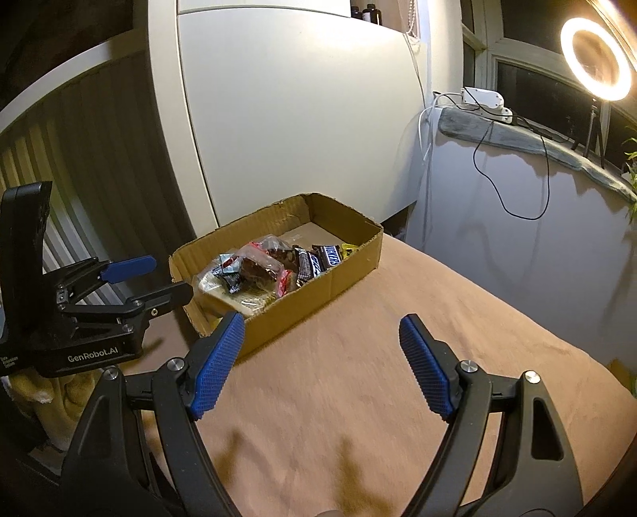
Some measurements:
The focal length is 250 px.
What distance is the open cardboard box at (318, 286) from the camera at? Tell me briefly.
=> Close to 263mm.
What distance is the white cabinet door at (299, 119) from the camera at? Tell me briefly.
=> Close to 357mm.
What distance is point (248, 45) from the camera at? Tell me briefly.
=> Close to 239mm.
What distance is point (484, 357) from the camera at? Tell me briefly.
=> Close to 214mm.
